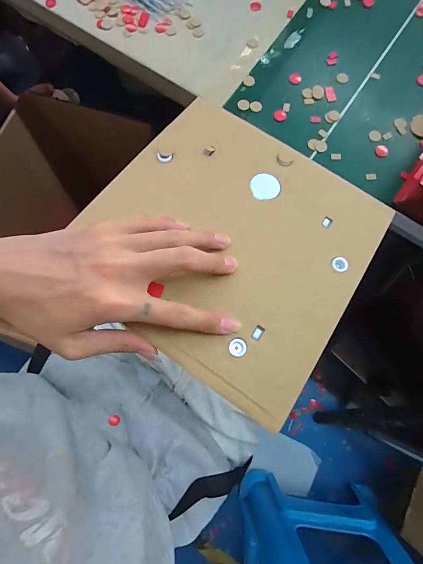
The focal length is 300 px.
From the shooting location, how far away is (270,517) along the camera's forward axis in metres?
0.767

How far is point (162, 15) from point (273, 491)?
1.051m

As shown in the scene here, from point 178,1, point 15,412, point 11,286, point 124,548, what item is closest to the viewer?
point 11,286

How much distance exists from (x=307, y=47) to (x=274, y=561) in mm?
950

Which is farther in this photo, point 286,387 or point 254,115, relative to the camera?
point 254,115

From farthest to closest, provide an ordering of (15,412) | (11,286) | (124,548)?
1. (15,412)
2. (124,548)
3. (11,286)

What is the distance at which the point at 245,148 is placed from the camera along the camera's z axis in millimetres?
278

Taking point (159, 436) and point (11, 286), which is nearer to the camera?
point (11, 286)

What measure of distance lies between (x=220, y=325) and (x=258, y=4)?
0.410 metres

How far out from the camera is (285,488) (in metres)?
0.907

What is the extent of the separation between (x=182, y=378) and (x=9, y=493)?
0.740 feet

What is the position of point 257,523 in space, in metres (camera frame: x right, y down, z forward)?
(0.119, 0.629, 0.774)

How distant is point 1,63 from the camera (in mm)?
1289

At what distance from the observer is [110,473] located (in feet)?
1.035

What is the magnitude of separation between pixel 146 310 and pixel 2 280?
0.298ft

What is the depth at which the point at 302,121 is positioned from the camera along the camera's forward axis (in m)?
0.338

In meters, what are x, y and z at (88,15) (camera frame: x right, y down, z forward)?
(-0.159, -0.344, 0.383)

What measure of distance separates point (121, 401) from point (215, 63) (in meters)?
0.439

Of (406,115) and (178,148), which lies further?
(406,115)

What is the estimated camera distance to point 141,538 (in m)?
0.268

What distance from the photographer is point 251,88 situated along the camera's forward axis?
348 millimetres

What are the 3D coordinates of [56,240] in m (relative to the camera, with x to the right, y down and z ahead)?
(-0.105, -0.028, 0.201)

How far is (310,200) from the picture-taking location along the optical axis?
0.264 meters
